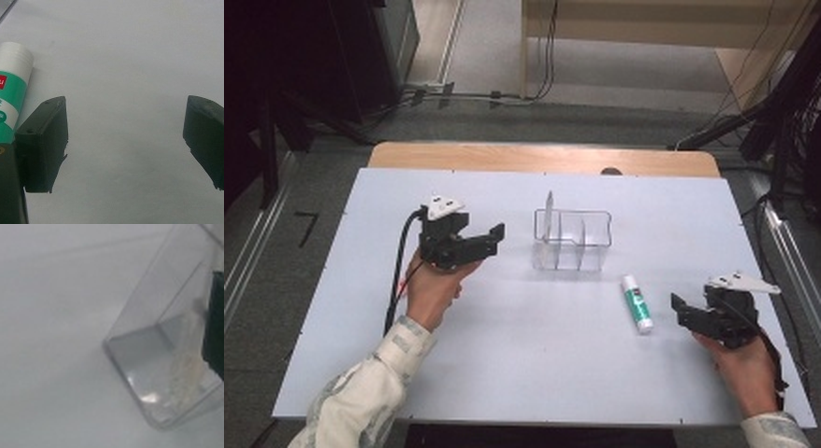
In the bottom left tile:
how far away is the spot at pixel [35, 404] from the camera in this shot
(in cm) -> The distance from the camera to the spot at pixel [35, 404] is 21.0 centimetres.
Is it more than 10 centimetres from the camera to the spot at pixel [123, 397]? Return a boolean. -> True
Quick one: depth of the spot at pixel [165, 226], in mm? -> The distance between the lens and the spot at pixel [165, 226] is 337 millimetres.
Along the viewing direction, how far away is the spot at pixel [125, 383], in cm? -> In camera coordinates, the spot at pixel [125, 383] has a depth of 23.7 centimetres.
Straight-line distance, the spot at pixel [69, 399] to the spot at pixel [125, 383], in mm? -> The direct distance between the spot at pixel [69, 399] and the spot at pixel [125, 383] works out to 34 millimetres.
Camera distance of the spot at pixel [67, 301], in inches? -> In camera coordinates, the spot at pixel [67, 301] has a depth of 10.1 inches.
